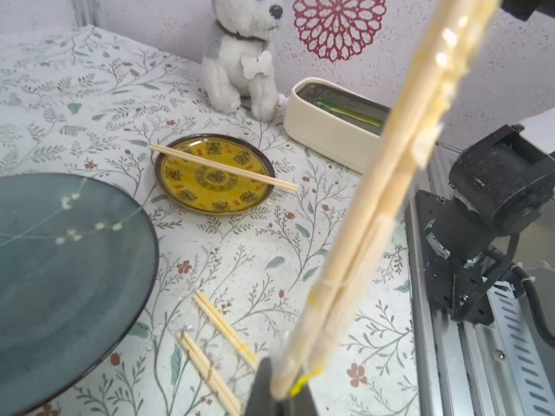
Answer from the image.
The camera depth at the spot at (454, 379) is 271 millimeters.
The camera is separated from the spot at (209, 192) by 371 millimeters.
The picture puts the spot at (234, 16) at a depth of 426 millimeters.
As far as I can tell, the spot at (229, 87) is 502 millimeters from the camera.
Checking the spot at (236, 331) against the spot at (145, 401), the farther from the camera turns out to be the spot at (236, 331).
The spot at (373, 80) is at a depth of 593 millimeters.
